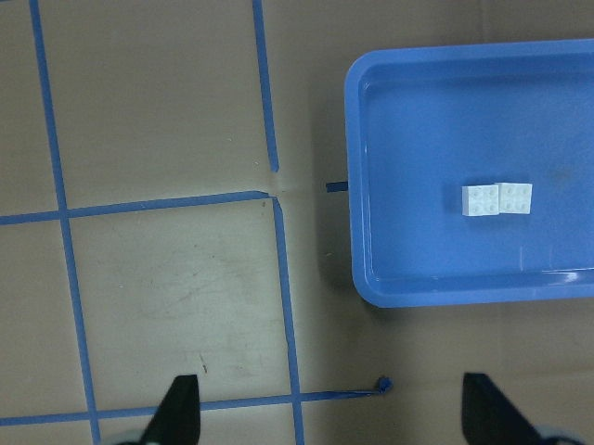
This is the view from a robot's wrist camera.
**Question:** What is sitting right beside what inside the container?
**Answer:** One small white block is sitting right next to another white block in the blue tray.

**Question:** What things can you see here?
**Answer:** Blue tray, two white blocks, blue tape strips, tan surface, dark gripper tips

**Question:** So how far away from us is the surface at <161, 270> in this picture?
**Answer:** The depth is 48.9 centimetres.

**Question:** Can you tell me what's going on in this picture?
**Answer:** The view looks down on a tan surface marked with strips of blue tape that form a rough grid. A shallow blue tray on the right holds two small white blocks. The dark tips of a gripper show at the bottom edge.

